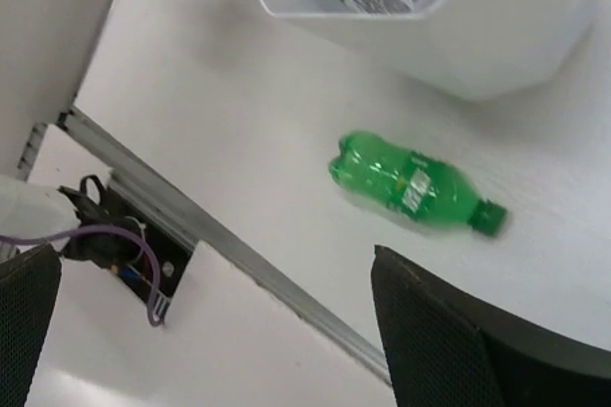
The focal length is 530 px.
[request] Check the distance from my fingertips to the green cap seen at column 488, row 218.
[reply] 38.3 cm
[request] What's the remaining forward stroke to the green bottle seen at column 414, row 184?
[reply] 22.0 cm
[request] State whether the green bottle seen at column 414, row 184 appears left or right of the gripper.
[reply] Right
